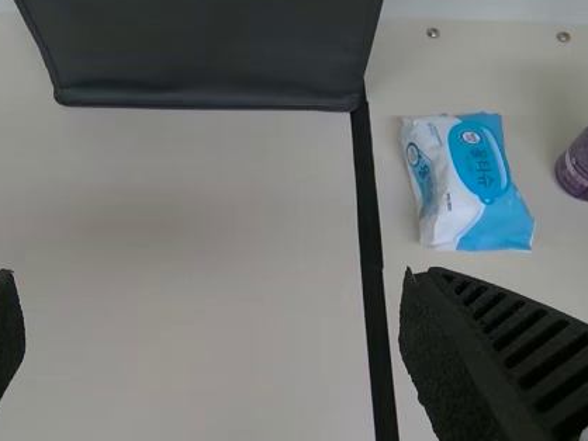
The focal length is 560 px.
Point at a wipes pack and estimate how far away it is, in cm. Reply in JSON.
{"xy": [473, 208], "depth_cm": 43.7}
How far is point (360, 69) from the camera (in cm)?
50.5
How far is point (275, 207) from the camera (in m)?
0.495
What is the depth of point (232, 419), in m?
0.418
